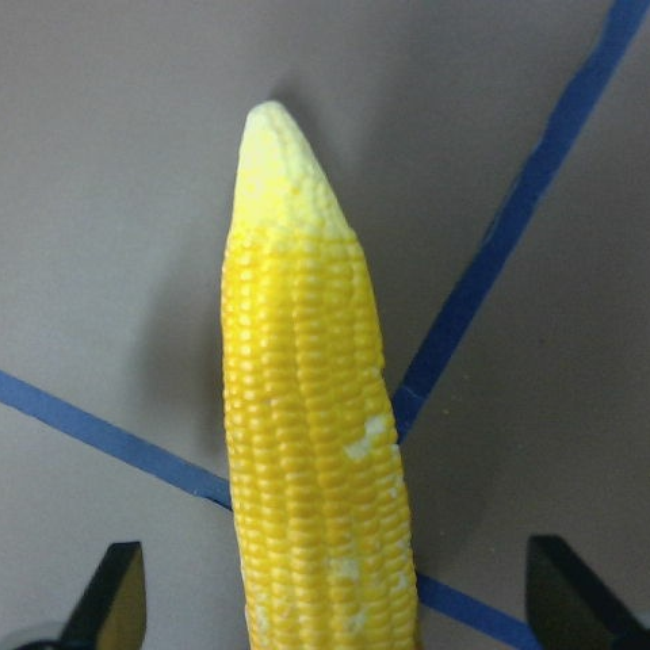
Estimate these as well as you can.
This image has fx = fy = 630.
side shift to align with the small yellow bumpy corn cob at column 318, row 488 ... left by 0.3 centimetres
